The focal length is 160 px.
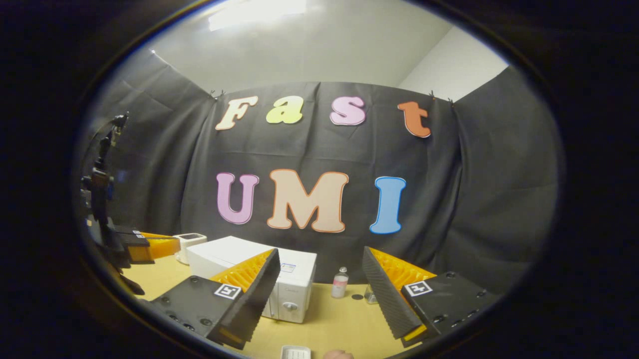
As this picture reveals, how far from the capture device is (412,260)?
2.125 ft

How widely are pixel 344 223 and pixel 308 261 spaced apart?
0.846ft

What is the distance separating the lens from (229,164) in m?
0.766

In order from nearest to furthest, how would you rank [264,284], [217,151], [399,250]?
[264,284], [399,250], [217,151]

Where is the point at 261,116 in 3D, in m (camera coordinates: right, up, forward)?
(-0.335, 0.437, 0.803)

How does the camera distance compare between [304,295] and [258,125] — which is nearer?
[304,295]

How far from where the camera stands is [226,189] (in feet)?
2.401

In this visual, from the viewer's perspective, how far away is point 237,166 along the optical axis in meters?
0.759

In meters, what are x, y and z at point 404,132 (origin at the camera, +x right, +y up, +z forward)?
(0.441, 0.297, 0.709)

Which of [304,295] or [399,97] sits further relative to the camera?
[399,97]

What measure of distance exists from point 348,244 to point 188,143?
1.220 metres

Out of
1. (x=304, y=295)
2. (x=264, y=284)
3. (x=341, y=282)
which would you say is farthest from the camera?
(x=341, y=282)

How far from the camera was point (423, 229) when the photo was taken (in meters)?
0.643

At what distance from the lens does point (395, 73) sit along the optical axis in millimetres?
1321

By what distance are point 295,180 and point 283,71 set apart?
5.245ft

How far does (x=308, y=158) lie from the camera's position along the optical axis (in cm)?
74.2

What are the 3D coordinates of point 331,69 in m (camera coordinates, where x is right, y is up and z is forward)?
(0.137, 1.499, 1.394)

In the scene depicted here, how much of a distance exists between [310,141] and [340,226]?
47.4 centimetres

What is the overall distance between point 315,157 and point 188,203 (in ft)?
2.871

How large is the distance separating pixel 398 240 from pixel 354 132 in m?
0.639

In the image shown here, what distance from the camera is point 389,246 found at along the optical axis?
656 mm

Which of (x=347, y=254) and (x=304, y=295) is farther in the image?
(x=347, y=254)

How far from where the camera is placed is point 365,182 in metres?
0.704
